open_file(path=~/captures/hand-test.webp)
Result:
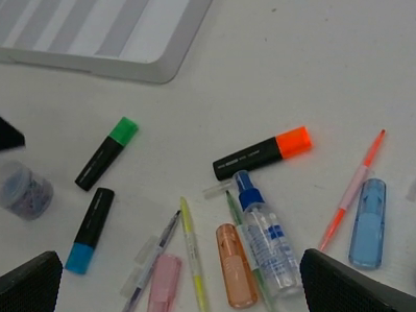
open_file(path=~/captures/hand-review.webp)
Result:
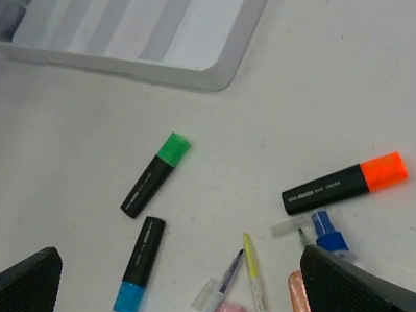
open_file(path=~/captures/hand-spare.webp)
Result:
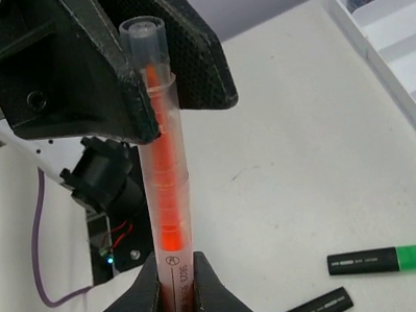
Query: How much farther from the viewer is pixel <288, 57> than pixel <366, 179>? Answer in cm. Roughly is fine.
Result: Around 15 cm, I think.
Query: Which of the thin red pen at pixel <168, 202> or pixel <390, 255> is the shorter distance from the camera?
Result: The thin red pen at pixel <168, 202> is closer.
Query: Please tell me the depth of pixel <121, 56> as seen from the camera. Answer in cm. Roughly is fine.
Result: That's 9 cm.
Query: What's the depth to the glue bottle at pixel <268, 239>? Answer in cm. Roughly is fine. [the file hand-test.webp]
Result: The camera is 38 cm from the glue bottle at pixel <268, 239>.
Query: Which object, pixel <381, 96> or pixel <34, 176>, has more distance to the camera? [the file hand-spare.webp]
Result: Pixel <34, 176> is the farther one.
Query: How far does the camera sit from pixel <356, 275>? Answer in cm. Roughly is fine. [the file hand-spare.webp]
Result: That's 46 cm.
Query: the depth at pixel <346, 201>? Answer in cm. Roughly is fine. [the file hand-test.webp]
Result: It's 39 cm away.
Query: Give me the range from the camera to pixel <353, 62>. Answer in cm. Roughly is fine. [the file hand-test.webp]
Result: 47 cm or so.
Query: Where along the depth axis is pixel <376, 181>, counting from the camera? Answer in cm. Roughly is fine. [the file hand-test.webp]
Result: Depth: 39 cm.
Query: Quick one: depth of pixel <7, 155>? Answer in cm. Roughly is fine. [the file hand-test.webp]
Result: It's roughly 59 cm from the lens.
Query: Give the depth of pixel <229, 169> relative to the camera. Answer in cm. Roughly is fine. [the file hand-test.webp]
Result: Pixel <229, 169> sits about 44 cm away.
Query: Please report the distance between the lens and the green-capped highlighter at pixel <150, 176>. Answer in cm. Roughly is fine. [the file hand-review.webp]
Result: That's 45 cm.
